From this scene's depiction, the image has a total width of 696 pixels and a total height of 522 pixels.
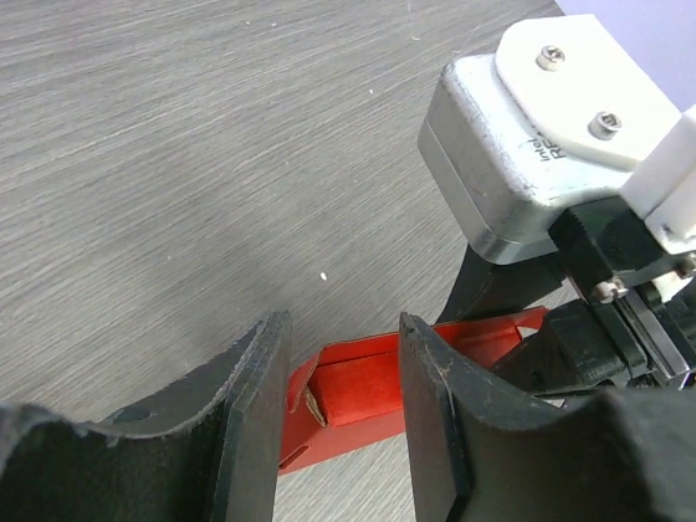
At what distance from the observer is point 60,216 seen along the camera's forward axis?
0.259m

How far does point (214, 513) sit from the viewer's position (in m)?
0.067

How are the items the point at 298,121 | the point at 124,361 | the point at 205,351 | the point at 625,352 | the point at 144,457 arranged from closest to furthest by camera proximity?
the point at 144,457
the point at 625,352
the point at 124,361
the point at 205,351
the point at 298,121

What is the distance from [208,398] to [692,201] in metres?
0.082

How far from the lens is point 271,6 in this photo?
0.383m

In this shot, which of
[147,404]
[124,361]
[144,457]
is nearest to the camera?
[144,457]

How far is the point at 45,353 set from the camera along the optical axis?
0.234 m

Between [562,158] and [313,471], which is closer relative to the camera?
[562,158]

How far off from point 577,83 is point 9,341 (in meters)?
0.256

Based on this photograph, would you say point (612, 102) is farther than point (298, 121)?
No

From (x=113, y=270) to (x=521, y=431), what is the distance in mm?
260

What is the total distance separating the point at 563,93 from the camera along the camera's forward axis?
0.305 ft

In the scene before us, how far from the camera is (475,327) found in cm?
22.4

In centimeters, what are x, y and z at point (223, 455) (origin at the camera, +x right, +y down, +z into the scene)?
(-1.8, 2.8, 7.1)

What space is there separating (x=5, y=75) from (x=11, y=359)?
160 mm

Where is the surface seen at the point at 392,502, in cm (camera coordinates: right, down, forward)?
(2.6, 14.3, 28.6)

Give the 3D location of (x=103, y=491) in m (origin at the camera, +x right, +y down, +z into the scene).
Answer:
(-0.022, 0.021, 0.044)

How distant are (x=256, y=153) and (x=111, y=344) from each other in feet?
0.500

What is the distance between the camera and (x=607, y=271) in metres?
0.084

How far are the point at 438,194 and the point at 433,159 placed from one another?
287 mm

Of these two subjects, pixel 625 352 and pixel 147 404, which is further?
pixel 625 352

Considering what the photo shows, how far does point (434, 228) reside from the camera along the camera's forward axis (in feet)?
1.242

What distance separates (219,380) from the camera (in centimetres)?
9.0
